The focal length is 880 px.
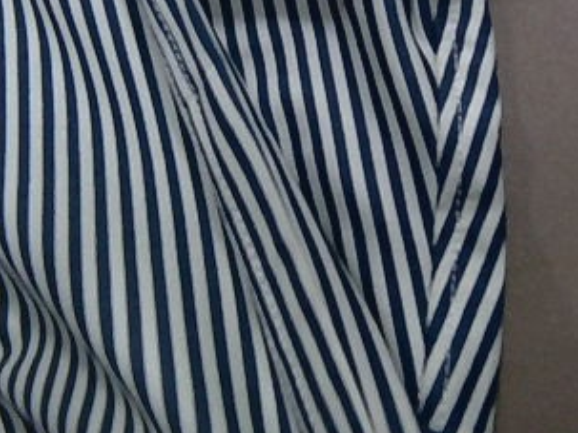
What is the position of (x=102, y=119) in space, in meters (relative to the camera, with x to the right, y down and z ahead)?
(-0.049, -0.026, 0.236)

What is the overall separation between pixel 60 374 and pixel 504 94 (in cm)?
13.3

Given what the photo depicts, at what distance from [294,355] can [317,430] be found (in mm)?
17

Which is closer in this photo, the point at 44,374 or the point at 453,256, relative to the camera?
the point at 453,256

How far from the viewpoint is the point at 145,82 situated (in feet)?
0.770

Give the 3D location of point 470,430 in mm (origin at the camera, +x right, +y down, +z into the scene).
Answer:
(40, 47, 195)

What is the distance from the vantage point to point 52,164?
0.237 metres

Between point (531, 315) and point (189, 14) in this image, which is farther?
point (189, 14)

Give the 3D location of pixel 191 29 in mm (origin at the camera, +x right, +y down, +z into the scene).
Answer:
(-26, -50, 234)

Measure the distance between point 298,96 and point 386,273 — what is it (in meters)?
0.054

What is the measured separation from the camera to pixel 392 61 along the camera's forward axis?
22.0cm

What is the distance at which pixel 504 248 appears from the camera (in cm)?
20.7

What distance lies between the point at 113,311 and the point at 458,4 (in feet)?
0.382

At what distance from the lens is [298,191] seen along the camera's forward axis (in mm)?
215

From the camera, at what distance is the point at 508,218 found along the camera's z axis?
0.210m

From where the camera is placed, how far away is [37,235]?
23.2 centimetres

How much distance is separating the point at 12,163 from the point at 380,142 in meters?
0.099

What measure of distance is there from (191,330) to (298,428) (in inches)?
1.38

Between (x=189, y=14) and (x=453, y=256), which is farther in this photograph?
(x=189, y=14)

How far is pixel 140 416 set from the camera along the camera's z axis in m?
0.216

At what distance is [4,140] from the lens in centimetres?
24.5
